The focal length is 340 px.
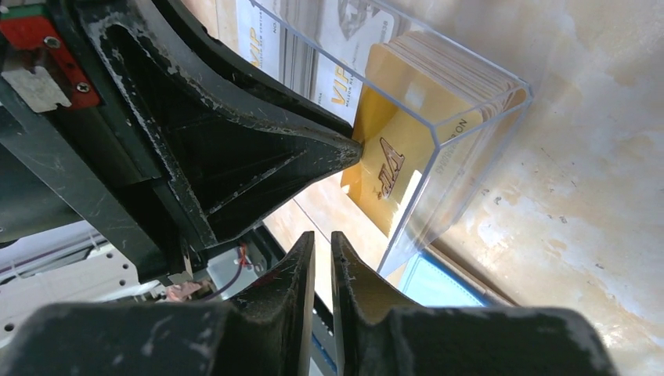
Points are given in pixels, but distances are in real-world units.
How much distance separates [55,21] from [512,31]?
0.14 m

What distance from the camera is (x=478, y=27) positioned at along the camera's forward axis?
0.450ft

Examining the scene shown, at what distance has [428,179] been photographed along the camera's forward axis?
13.0 cm

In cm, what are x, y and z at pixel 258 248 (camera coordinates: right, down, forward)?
(-10.7, 8.5, 49.5)

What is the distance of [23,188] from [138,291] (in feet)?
1.30

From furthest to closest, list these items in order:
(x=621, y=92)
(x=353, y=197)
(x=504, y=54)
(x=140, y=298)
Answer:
(x=140, y=298)
(x=353, y=197)
(x=504, y=54)
(x=621, y=92)

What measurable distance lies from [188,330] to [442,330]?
2.4cm

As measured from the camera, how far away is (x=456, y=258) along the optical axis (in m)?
0.20

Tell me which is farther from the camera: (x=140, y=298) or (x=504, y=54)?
(x=140, y=298)

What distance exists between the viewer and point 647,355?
0.439 feet

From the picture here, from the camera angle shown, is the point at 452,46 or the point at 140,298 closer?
the point at 452,46

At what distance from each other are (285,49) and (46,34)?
146mm

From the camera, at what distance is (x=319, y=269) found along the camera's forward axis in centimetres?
36.6

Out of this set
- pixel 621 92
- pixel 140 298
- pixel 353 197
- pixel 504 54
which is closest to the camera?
pixel 621 92

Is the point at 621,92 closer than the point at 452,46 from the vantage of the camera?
Yes

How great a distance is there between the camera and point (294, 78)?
0.21 meters

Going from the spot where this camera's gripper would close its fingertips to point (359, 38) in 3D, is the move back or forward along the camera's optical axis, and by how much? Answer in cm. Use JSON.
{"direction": "forward", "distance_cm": 3.1}

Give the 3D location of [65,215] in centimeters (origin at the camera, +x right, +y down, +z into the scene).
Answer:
(-8.0, 0.8, 10.0)

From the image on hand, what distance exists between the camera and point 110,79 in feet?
0.26

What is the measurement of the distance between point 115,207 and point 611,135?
16.2cm

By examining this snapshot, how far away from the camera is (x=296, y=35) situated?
0.627 feet

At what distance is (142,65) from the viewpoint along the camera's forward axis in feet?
0.28

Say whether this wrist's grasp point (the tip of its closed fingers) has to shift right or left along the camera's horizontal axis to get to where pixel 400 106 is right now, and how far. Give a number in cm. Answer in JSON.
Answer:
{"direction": "right", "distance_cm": 3.0}

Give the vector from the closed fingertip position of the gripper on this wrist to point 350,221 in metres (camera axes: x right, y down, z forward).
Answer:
(0.019, 0.005, 0.126)

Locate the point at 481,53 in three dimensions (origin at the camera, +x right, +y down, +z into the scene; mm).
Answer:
(62, -57, 140)

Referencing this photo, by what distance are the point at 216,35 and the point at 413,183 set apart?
0.974 ft

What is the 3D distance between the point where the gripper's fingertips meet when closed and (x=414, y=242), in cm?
5.4
